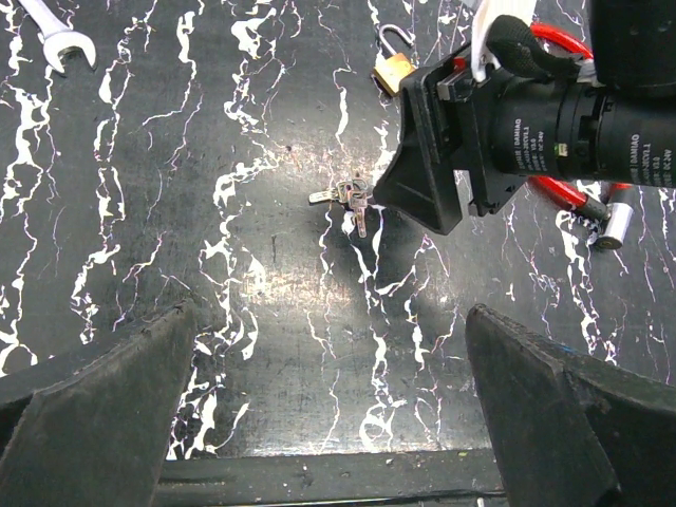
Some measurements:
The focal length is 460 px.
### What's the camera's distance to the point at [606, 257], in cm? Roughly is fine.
About 45 cm.

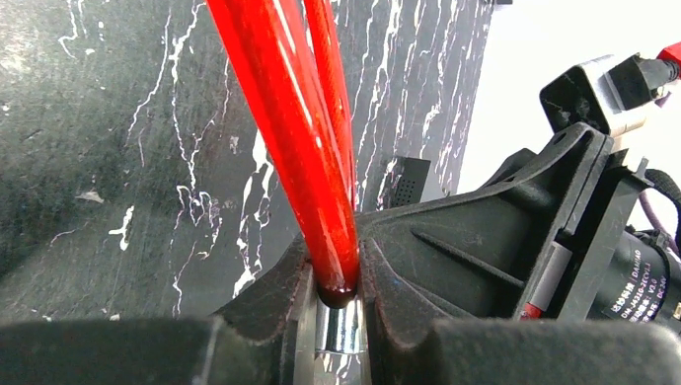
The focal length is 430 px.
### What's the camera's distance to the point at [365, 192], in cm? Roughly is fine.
About 35 cm.

